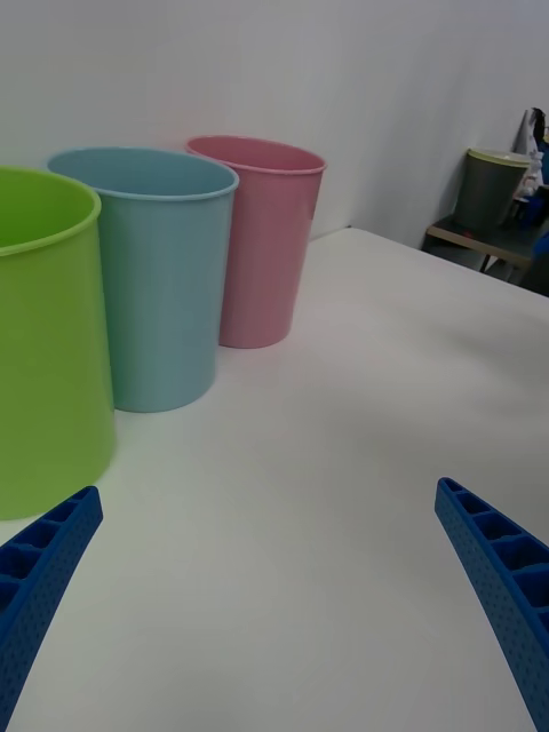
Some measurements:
### Looking at this photo, what's the depth of the spot at [380, 39]?
A: 807 mm
B: 376 mm
A: 807 mm

### Looking at this photo, what's the depth of the spot at [230, 517]?
A: 182 mm
B: 378 mm
B: 378 mm

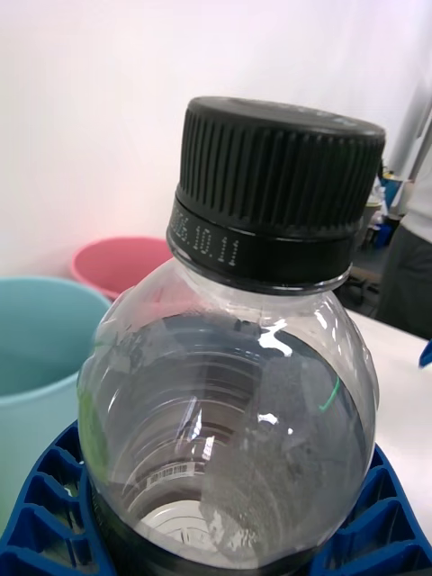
### Looking at this photo, what's the depth of the spot at [38, 250]?
A: 130 mm
B: 412 mm
C: 232 mm
B: 412 mm

### Looking at this photo, what's the depth of the spot at [37, 111]?
A: 3089 mm
B: 355 mm
C: 731 mm
D: 1503 mm
B: 355 mm

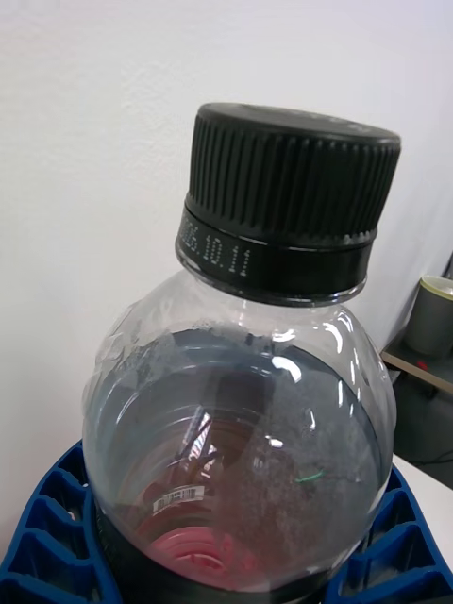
### Looking at this photo, what's the depth of the spot at [218, 94]?
A: 401 mm
B: 234 mm
B: 234 mm

### Looking at this photo, what's the depth of the spot at [407, 21]?
A: 402 mm
B: 633 mm
C: 994 mm
D: 256 mm
A: 402 mm

